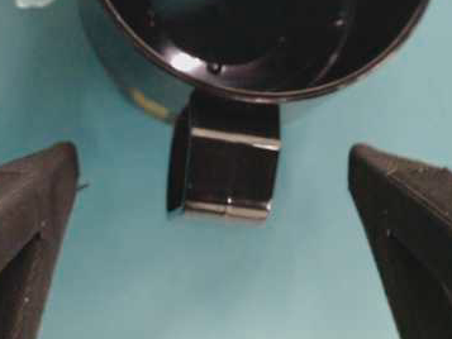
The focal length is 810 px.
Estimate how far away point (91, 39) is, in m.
0.193
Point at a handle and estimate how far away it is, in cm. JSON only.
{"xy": [224, 166], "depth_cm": 15.0}
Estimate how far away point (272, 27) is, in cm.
21.1
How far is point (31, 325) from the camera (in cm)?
12.9
